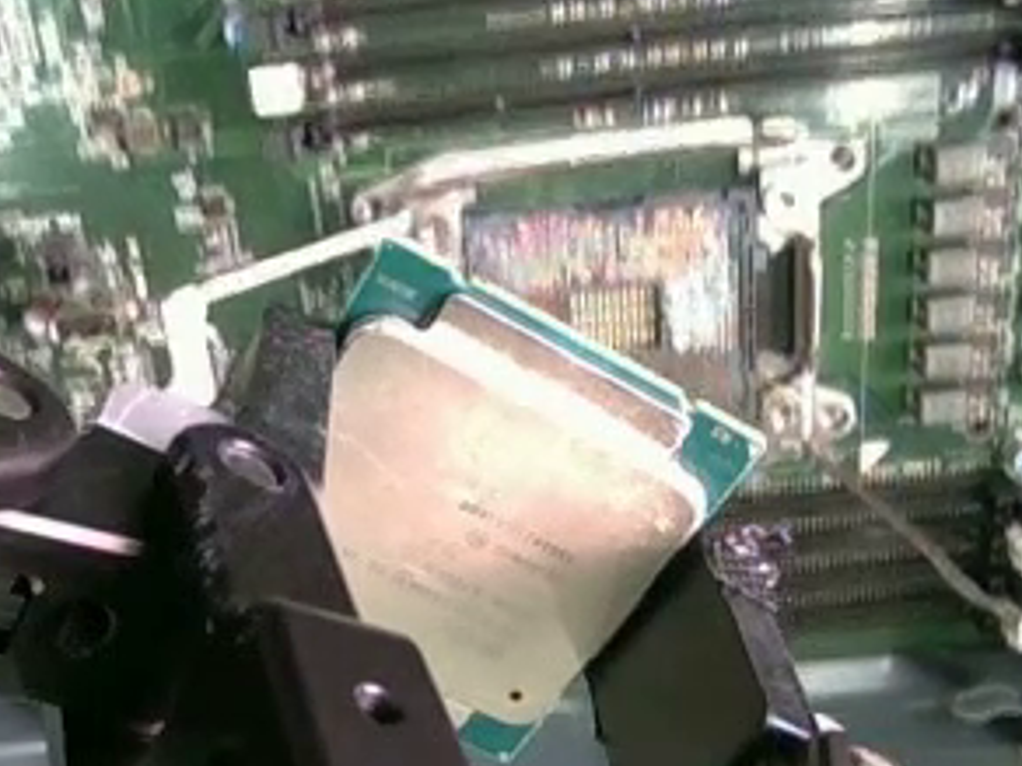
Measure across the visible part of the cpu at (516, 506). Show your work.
Actual span ≈ 4.4 cm
Edge pixels: (336, 356), (634, 605)
Span in pixels = sqrt((634 - 336)^2 + (605 - 356)^2) = 388 px
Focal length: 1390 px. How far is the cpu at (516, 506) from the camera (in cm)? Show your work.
Depth = focal length * actual span / span in pixels = 1390 * 4.4 / 388 = 15.8 cm
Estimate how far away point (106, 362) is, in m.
0.302
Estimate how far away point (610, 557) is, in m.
0.155
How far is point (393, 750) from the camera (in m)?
0.086
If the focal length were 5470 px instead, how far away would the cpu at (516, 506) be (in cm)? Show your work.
Depth = focal length * actual span / span in pixels = 5470 * 4.4 / 388 = 62.0 cm
